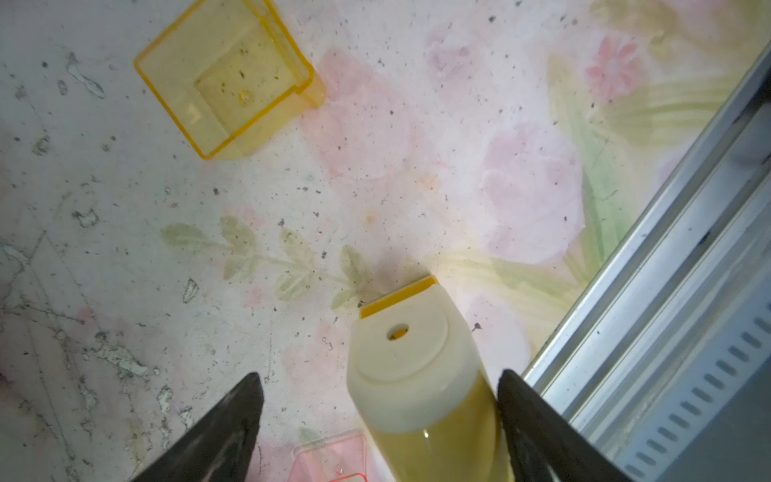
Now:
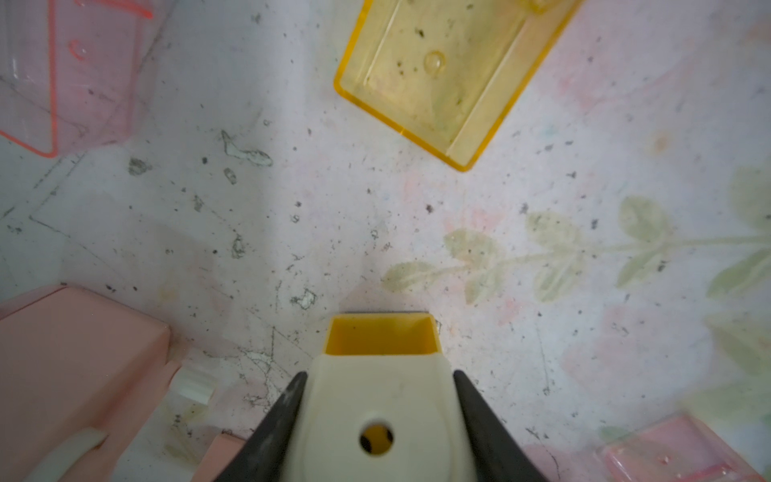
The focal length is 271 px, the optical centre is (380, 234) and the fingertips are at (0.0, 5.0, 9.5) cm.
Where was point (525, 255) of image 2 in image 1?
[274, 257]
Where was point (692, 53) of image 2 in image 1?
[392, 174]
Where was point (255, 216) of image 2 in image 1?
[70, 128]
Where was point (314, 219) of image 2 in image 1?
[121, 156]
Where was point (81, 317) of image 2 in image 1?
out of view
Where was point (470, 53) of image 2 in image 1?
[268, 102]
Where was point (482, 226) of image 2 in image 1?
[250, 222]
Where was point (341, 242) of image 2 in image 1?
[138, 184]
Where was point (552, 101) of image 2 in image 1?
[313, 160]
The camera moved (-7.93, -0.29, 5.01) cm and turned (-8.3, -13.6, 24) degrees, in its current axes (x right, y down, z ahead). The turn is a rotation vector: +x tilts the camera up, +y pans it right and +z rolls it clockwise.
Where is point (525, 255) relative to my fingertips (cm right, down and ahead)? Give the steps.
Same point in image 1: (274, 257)
Lens distortion: small
Corrected for the turn = (274, 257) rotated by (8.3, 13.6, -24) degrees = (351, 244)
Shift in x = 351 − 525 = -174 px
Pixels from centre = 351 − 380 = -29 px
Depth = (focal length × move right − pixels from centre × move ahead) ÷ shift = (271 × (-7.93) − (-29) × 5.01) ÷ (-174) = (-2149.03 − (-145.29)) ÷ (-174) = -2003.74 ÷ (-174) = 11.5 cm
Right of the camera = (x − centre x) × depth ÷ focal length = (525 − 380) × 11.5 ÷ 271 = 6.2 cm
Down from the camera = (y − centre y) × depth ÷ focal length = (255 − 234) × 11.5 ÷ 271 = 0.9 cm
Offset = (right, down, depth) − fingertips = (6.2, 0.9, 11.5) − (0.0, 5.0, 9.5) = (6.2, -4.1, 2.0) cm
Between the fingers? no
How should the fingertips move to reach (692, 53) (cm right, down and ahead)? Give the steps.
Same point in image 1: (392, 174)
Lens distortion: small
Corrected for the turn = (392, 174) rotated by (8.3, 13.6, -24) degrees = (422, 116)
Shift in x = 422 − 692 = -270 px
Pixels from centre = 422 − 380 = 42 px
Depth = (focal length × move right − pixels from centre × move ahead) ÷ shift = (271 × (-7.93) − 42 × 5.01) ÷ (-270) = (-2149.03 − 210.42) ÷ (-270) = -2359.45 ÷ (-270) = 8.7 cm
Right of the camera ≈ 10.1 cm
Down from the camera ≈ -5.5 cm
Offset = (right, down, depth) − fingertips = (10.1, -5.5, 8.7) − (0.0, 5.0, 9.5) = (10.1, -10.5, -0.8) cm
Between the fingers? no
